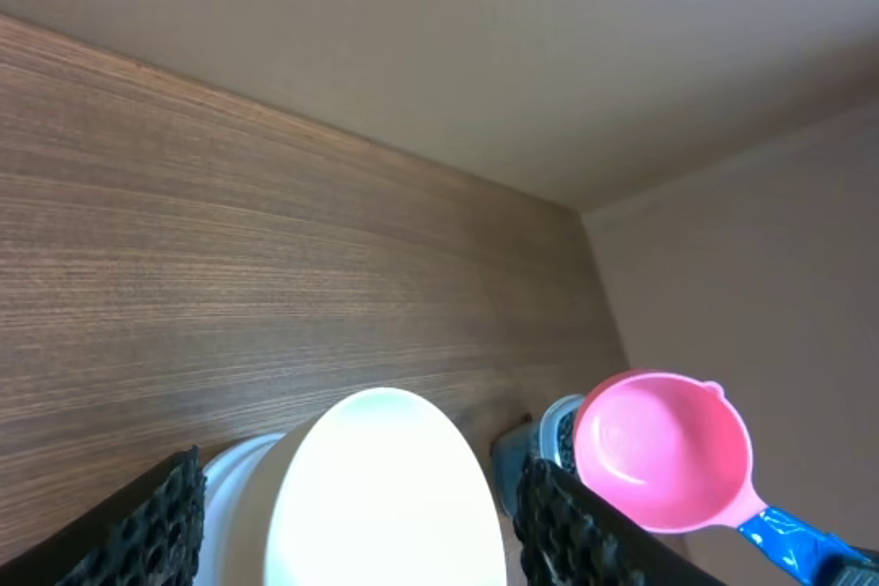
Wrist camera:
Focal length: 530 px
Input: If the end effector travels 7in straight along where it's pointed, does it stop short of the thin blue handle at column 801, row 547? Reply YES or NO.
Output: NO.
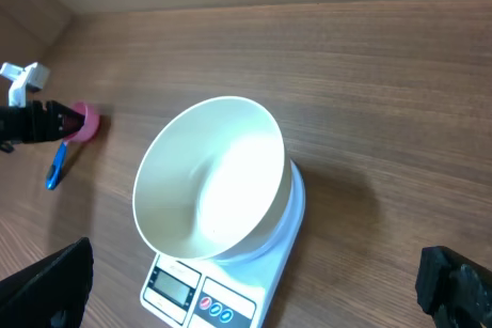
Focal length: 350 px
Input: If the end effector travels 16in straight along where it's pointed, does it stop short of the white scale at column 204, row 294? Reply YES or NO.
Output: NO.
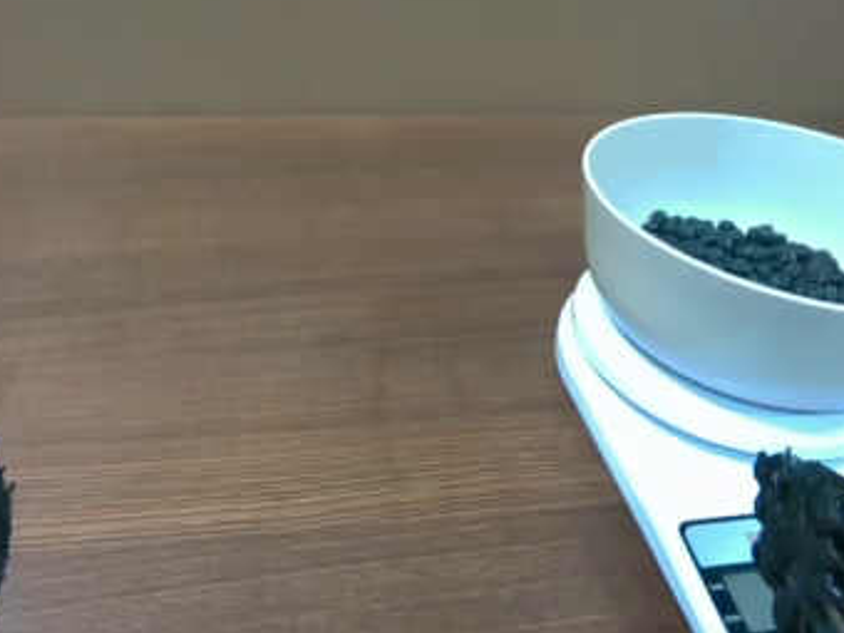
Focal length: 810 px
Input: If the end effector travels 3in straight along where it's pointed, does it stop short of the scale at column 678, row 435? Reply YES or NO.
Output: YES.
